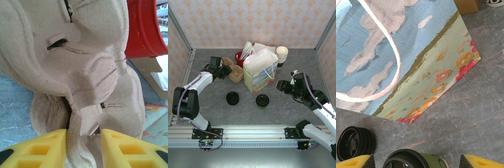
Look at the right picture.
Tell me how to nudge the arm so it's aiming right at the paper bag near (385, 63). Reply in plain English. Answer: Move 40 mm left and 22 mm up to align with the paper bag near (385, 63).
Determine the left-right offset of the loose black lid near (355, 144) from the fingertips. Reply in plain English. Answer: Roughly 151 mm left for the loose black lid near (355, 144).
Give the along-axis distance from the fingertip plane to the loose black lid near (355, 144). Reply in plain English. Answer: It's 252 mm.
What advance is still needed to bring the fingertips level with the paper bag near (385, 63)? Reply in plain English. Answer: Estimated 144 mm.
